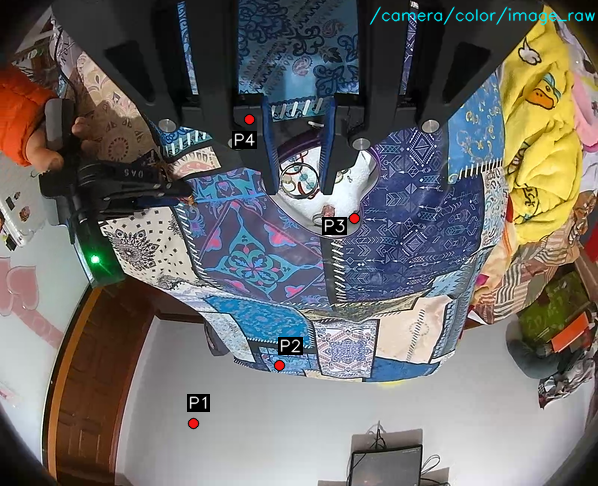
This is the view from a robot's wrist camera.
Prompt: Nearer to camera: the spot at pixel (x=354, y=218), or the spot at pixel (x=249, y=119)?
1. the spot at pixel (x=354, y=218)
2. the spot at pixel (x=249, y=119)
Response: 2. the spot at pixel (x=249, y=119)

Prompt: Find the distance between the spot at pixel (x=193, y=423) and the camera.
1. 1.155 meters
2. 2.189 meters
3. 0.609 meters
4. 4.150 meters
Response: 1. 1.155 meters

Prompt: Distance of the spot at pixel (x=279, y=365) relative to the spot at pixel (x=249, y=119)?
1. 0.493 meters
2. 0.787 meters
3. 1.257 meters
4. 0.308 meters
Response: 2. 0.787 meters

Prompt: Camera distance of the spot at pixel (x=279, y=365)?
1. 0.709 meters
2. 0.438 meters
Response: 1. 0.709 meters

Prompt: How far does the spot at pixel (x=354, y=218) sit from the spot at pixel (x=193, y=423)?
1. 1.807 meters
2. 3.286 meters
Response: 1. 1.807 meters

